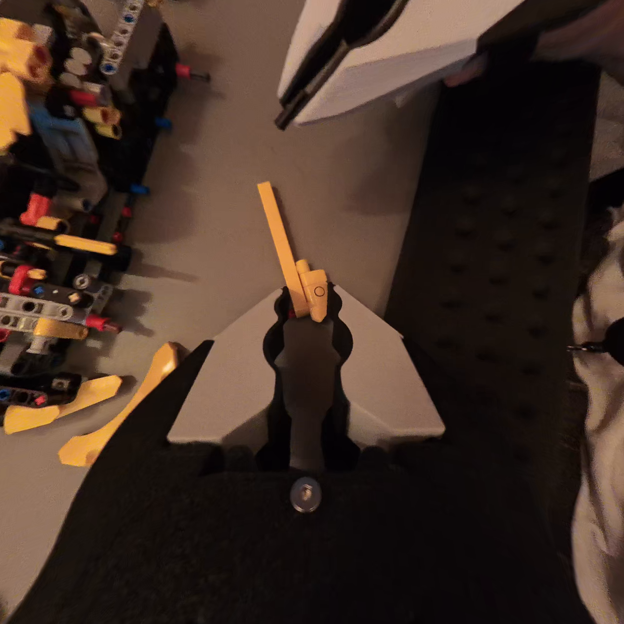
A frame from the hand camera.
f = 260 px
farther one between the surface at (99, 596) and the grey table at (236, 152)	The grey table at (236, 152).
